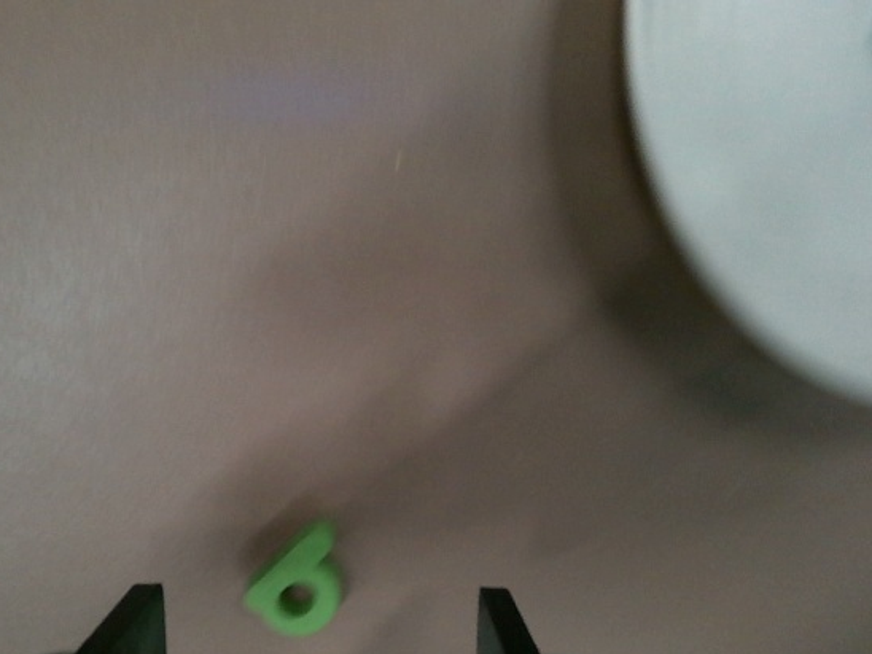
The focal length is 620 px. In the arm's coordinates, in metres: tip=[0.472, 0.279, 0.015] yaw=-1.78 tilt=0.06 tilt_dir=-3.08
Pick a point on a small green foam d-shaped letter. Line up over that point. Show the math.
Small green foam d-shaped letter: pixel (293, 592)
Spot straight below the gripper: (328, 576)
Gap right in the image ~ -0.011 m
Gap up in the image ~ -0.007 m
Image right, in the arm's axes = (cos(yaw), sin(yaw)) = (cos(-1.78), sin(-1.78)) = (-0.208, -0.978)
Image up, in the arm's axes = (-sin(yaw), cos(yaw)) = (0.978, -0.208)
Move = gap right * image right + gap up * image up = -0.011 * (-0.208, -0.978) + (-0.007) * (0.978, -0.208) = (-0.005, 0.012) m
Goal = tip + move = (0.472, 0.279) + (-0.005, 0.012) = (0.467, 0.291) m
Length of the move = sqrt((-0.005)**2 + 0.012**2) = 0.013 m
Lined up already (within 0.02 m)? 0.013 < 0.02, so yes
